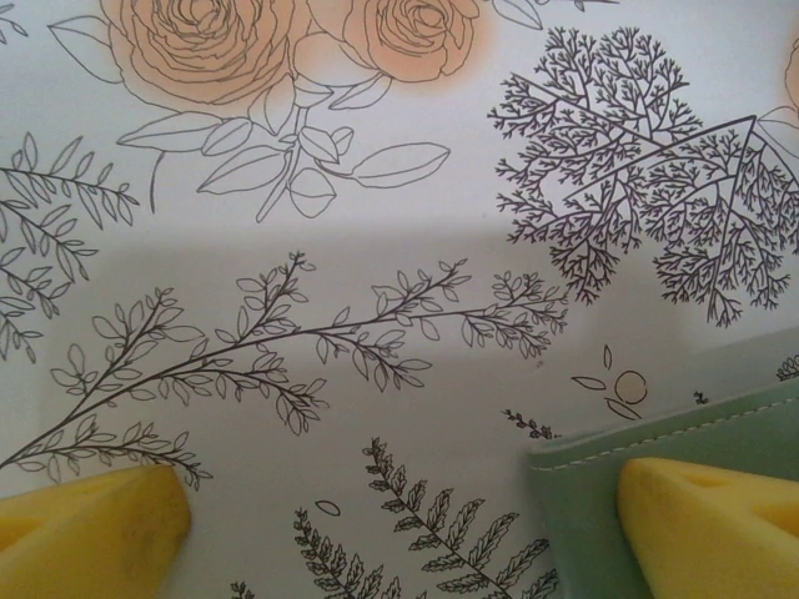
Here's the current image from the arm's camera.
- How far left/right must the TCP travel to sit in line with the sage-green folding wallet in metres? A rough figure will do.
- 0.06 m right.
